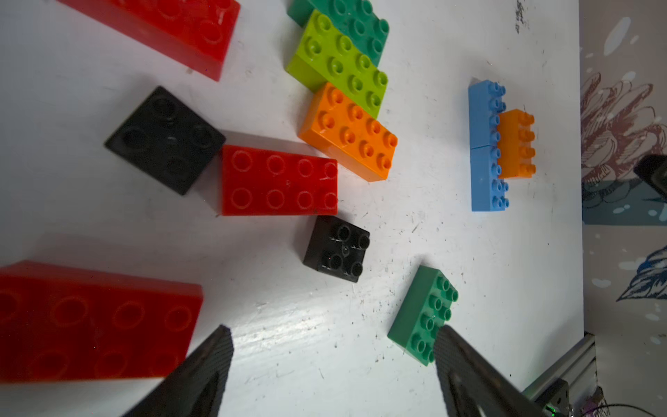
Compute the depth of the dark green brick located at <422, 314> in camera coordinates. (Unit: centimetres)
From the lens, the dark green brick located at <422, 314> is about 18.1 centimetres away.
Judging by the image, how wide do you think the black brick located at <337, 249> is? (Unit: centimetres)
The real width of the black brick located at <337, 249> is roughly 3.5 centimetres.
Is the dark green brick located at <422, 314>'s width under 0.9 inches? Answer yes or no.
no
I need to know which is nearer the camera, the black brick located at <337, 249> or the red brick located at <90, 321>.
Between the black brick located at <337, 249> and the red brick located at <90, 321>, the lens is nearest to the red brick.
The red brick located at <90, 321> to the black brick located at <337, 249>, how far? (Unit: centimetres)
Between the red brick located at <90, 321> and the black brick located at <337, 249>, the distance is 10.6 centimetres.
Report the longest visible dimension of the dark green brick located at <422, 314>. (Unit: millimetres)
In real life, the dark green brick located at <422, 314> is about 63 millimetres long.
